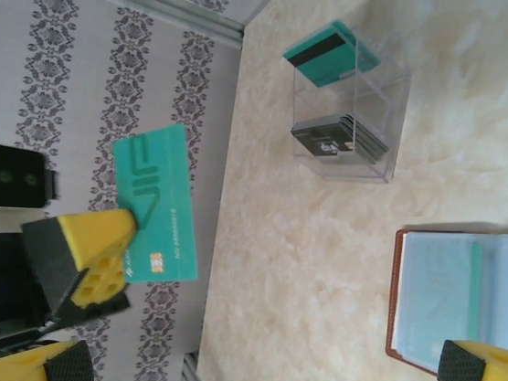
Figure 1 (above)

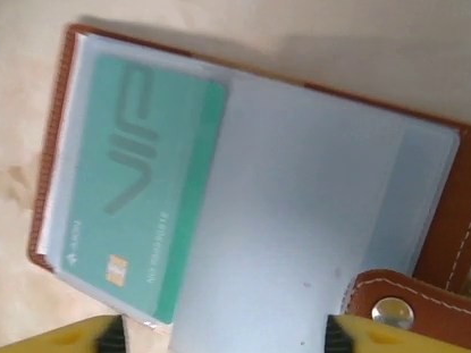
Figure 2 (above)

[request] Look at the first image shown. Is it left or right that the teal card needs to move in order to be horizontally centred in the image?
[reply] right
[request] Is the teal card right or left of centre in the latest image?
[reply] left
